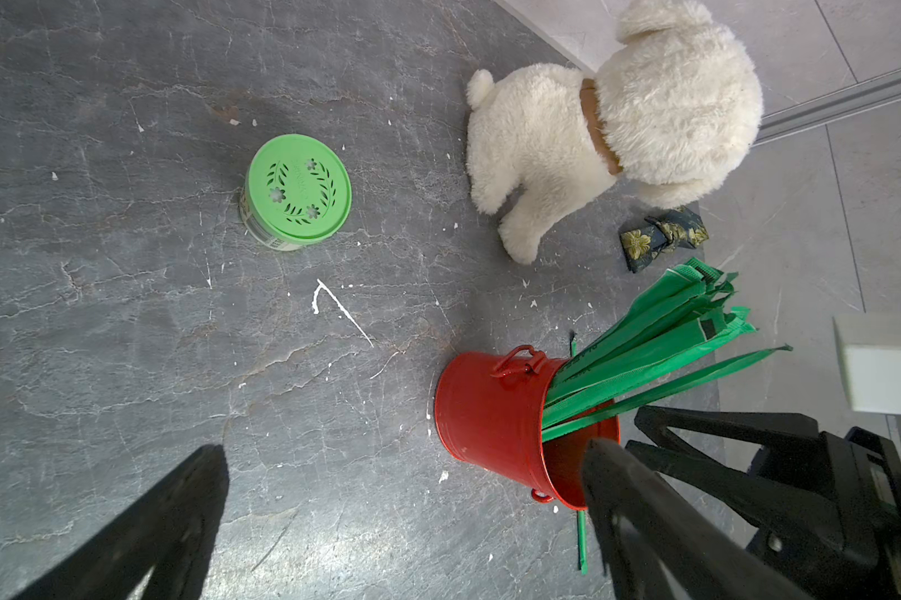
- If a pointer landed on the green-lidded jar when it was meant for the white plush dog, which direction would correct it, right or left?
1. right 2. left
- 1.
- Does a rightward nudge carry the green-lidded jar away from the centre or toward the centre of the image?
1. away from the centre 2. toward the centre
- 2.
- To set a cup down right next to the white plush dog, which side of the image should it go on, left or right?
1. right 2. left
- 1.
